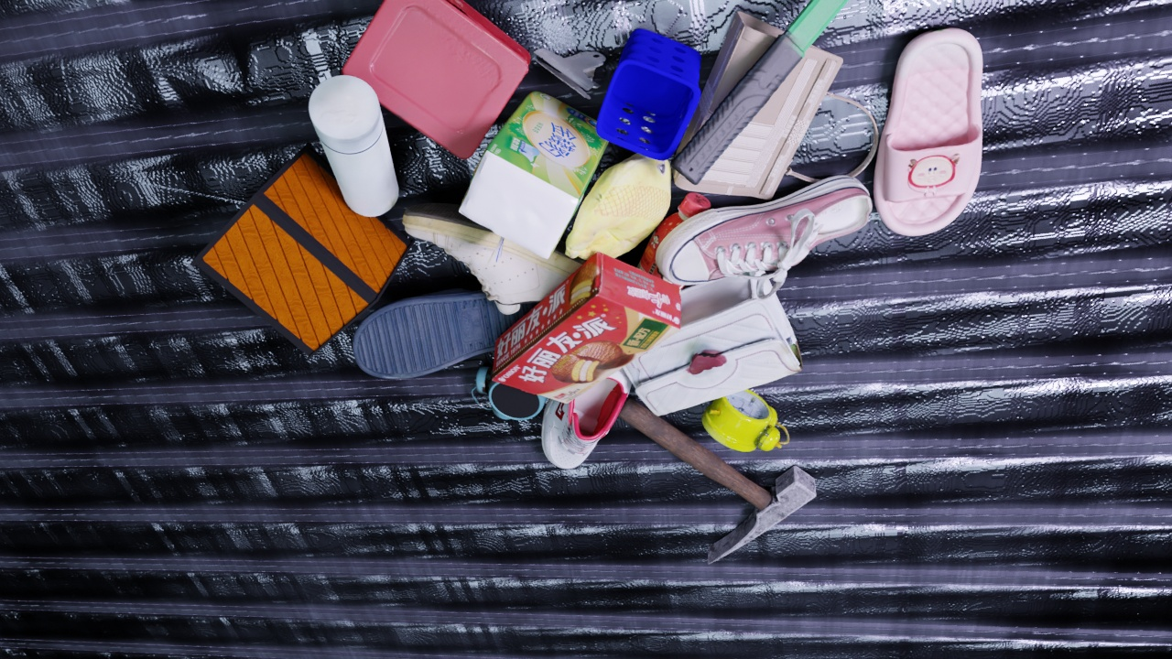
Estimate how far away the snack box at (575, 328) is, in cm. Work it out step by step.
Edges: (504, 384), (658, 276)
Actual size across the line of sight ≈ 21.8 cm
Size in the image = √((658 - 504)² + (384 - 276)²) = 188 px
Focal length ≈ 840 px
Distance = focal length × actual size / size in the image = 840 × 21.8 / 188 = 97.4 cm
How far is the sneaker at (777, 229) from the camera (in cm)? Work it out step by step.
Edges: (656, 264), (872, 207)
Actual size across the line of sight ≈ 24.2 cm
Size in the image = √((872 - 656)² + (264 - 207)²) = 223 px
Distance = focal length × actual size / size in the image = 840 × 24.2 / 223 = 91.2 cm
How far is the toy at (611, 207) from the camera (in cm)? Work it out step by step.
Edges: (657, 160), (582, 259)
Actual size across the line of sight ≈ 13.6 cm
Size in the image = √((657 - 582)² + (259 - 160)²) = 124 px
Distance = focal length × actual size / size in the image = 840 × 13.6 / 124 = 92.1 cm
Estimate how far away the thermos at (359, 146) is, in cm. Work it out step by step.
Edges: (329, 77), (385, 213)
Actual size across the line of sight ≈ 15.7 cm
Size in the image = √((385 - 329)² + (213 - 77)²) = 147 px
Distance = focal length × actual size / size in the image = 840 × 15.7 / 147 = 89.7 cm
